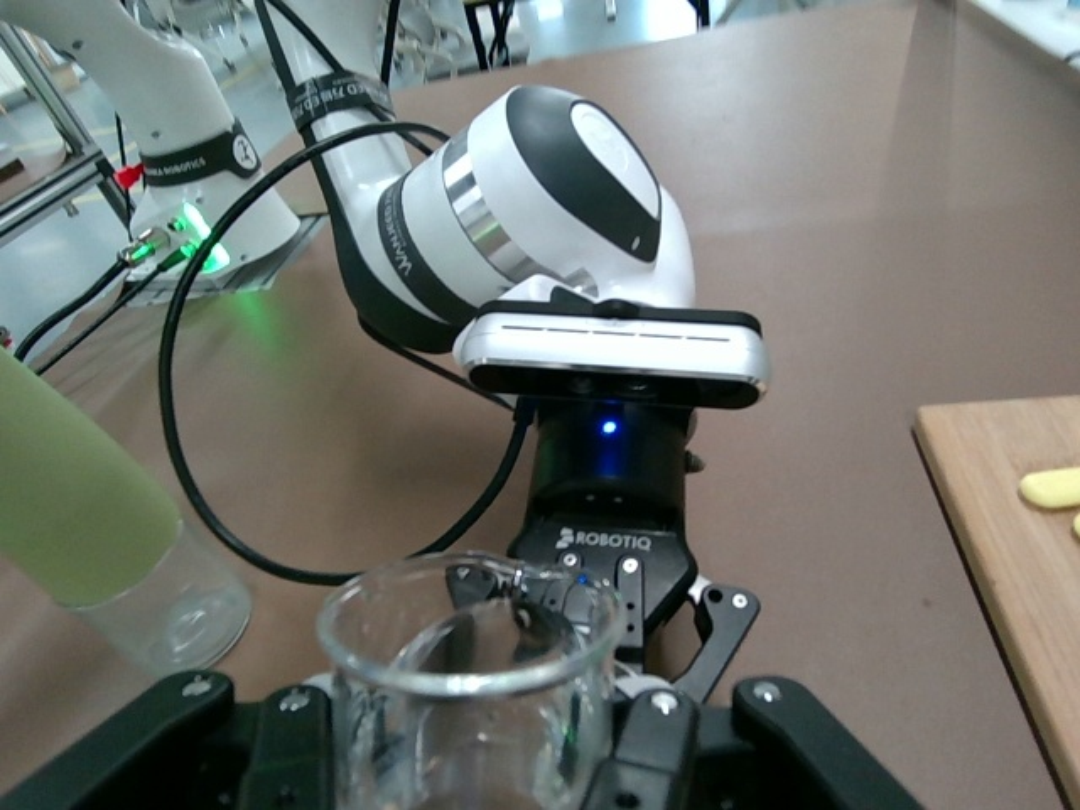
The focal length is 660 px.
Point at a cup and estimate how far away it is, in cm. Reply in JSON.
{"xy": [475, 658], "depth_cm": 13.6}
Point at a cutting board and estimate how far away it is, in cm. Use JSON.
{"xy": [981, 446], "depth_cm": 37.8}
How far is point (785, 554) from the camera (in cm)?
37.1
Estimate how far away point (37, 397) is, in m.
0.301
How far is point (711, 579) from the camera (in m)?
0.370
